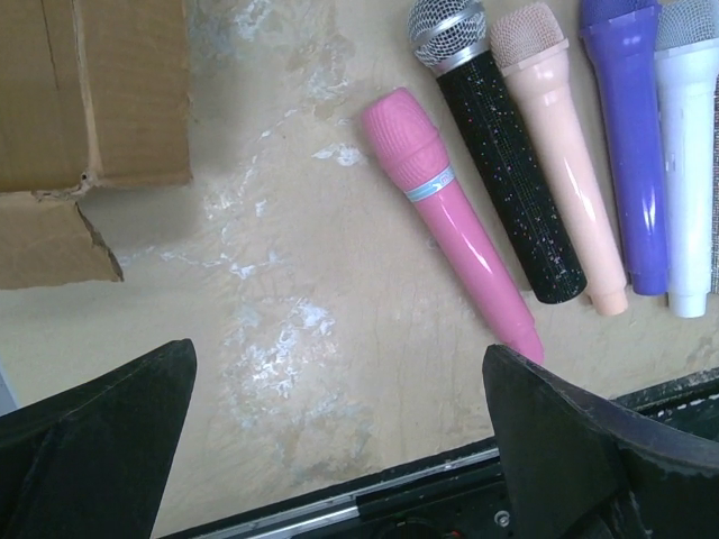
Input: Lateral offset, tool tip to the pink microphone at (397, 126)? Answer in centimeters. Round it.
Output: right: 3cm
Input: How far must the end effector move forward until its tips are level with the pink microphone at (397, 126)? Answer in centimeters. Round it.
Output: about 20cm
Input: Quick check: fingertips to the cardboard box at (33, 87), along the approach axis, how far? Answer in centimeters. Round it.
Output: about 22cm
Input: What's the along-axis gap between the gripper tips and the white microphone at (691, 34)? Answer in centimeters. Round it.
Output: about 25cm
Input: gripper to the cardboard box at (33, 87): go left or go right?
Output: left
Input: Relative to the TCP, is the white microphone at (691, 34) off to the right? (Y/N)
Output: Y
